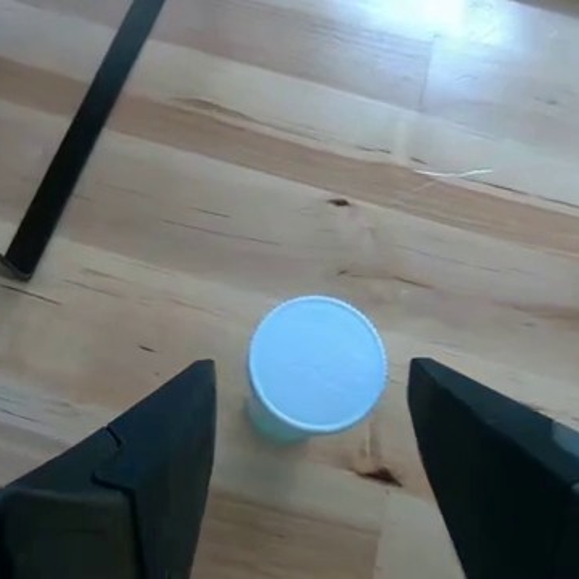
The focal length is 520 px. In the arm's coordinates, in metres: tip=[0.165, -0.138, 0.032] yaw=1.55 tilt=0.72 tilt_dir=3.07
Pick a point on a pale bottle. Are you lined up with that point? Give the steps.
Pale bottle: at (316, 367)
Where the gripper would land if lowered straight down: (323, 378)
Error right in the picture: about -0.003 m
Error up in the picture: about 0.000 m
Picture right, in the arm's axes = (cos(yaw), sin(yaw)) = (cos(1.55), sin(1.55)) = (0.021, 1.000)
Picture up, in the arm's axes = (-sin(yaw), cos(yaw)) = (-1.000, 0.021)
Move = error right * picture right + error up * picture up = -0.003 * (0.021, 1.000) + 0.000 * (-1.000, 0.021) = (0.000, -0.003) m
New position = tip + move = (0.165, -0.138) + (0.000, -0.003) = (0.165, -0.141) m
Length of the move = sqrt(0.000^2 + (-0.003)^2) = 0.003 m
Lined up (within 0.02 m)? 0.003 < 0.02, so yes
